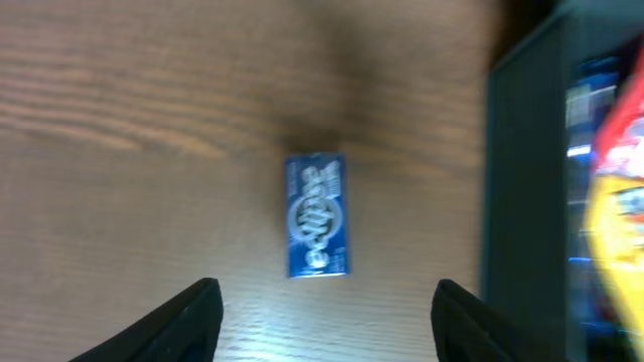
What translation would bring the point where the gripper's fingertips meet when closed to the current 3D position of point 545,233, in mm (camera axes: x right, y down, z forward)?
(111, -8, 66)

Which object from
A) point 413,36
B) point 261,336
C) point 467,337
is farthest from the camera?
point 413,36

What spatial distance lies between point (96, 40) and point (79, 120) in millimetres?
62

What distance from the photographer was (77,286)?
8.53 inches

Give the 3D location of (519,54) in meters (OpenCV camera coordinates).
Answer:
(0.124, -0.081, 0.206)

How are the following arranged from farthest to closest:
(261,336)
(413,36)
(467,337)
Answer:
(413,36)
(261,336)
(467,337)

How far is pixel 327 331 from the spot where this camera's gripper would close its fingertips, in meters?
0.141

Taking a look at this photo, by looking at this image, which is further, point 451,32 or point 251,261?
point 451,32

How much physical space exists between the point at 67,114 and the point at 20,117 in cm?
3.2

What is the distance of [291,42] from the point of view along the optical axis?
246mm

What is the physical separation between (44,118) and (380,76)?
0.245 meters

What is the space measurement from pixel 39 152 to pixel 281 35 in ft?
0.628

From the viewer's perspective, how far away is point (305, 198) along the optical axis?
8.12 inches

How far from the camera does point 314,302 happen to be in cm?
22.1

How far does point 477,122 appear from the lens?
0.242 metres

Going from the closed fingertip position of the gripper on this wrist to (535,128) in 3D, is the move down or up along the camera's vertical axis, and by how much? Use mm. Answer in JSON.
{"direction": "up", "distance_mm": 63}

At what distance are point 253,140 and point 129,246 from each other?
0.112 m

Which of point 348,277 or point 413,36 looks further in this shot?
point 413,36

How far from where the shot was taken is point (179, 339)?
7.0 cm

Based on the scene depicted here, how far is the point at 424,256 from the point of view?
0.228 meters

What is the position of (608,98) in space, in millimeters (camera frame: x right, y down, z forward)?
(167, -49, 190)

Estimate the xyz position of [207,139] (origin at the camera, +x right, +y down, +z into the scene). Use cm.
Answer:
(-8.3, -3.0, 23.3)

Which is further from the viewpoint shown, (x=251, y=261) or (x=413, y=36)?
(x=413, y=36)

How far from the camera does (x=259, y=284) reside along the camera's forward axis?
221 millimetres

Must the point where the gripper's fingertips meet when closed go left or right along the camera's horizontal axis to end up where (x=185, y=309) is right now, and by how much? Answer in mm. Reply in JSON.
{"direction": "left", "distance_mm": 30}

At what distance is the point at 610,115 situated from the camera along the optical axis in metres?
0.185
